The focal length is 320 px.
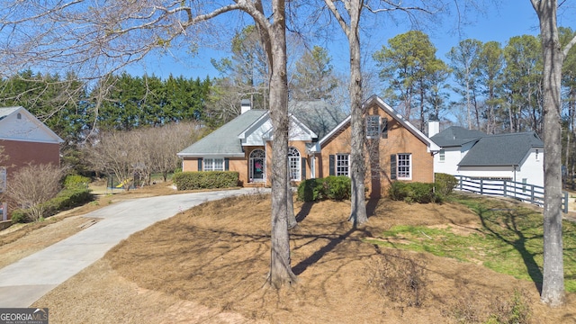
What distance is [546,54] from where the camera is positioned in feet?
18.5

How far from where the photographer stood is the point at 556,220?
17.6 feet

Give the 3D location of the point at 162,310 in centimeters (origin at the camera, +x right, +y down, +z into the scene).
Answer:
(-199, 235, 505)

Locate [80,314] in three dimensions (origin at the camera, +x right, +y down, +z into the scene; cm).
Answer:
(-329, 242, 504)

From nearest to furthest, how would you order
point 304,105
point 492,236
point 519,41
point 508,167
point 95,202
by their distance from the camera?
1. point 492,236
2. point 95,202
3. point 304,105
4. point 508,167
5. point 519,41

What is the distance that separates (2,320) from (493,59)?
162ft

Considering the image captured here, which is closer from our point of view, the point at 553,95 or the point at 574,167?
the point at 553,95

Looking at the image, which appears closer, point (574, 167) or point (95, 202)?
point (95, 202)

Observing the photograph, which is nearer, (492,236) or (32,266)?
(32,266)

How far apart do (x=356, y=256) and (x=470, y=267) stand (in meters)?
2.42

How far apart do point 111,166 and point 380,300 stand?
86.4 feet

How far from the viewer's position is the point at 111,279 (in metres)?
6.40

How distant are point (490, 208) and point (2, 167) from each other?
2574 cm

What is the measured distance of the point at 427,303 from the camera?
505 centimetres

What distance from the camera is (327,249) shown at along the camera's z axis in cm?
773

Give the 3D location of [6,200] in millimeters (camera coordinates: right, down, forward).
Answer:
(-15878, 2159, 17938)

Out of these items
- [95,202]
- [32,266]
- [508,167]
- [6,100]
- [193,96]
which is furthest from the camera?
[193,96]

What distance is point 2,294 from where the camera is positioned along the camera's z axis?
5824mm

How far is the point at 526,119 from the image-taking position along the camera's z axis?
135 ft

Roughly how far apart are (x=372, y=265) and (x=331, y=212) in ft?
17.5

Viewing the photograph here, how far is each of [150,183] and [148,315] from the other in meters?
25.1

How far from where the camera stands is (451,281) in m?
5.98

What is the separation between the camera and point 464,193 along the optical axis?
65.0ft
